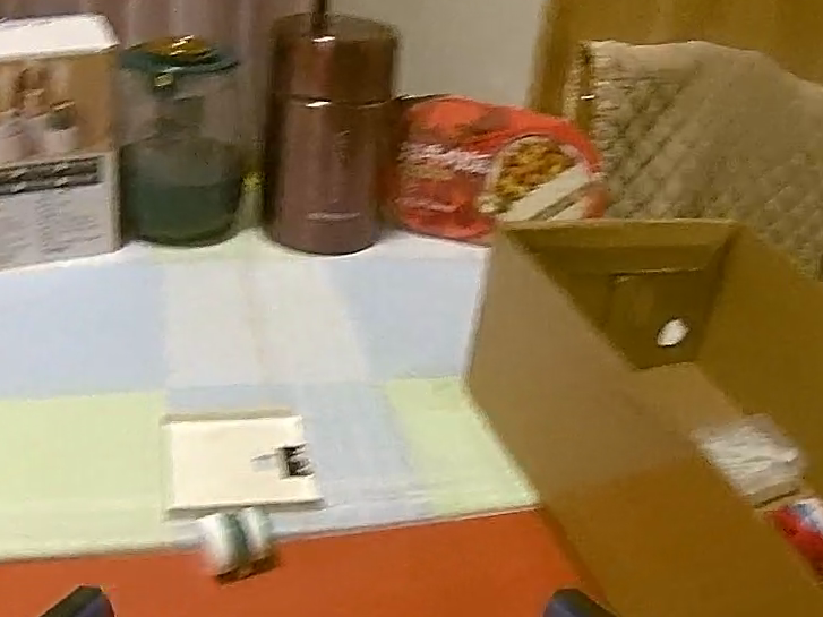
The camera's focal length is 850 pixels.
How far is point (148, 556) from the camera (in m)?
0.438
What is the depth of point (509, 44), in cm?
85.5
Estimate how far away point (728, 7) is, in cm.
80.2
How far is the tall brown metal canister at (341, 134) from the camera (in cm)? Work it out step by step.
Real size ≈ 11.1 cm
Edges: (267, 130), (397, 138)
Apparent size = sqrt((397 - 267)^2 + (138 - 130)^2) = 130 px
Distance from the camera = focal length * real size / apparent size = 850 * 11.1 / 130 = 72.6 cm
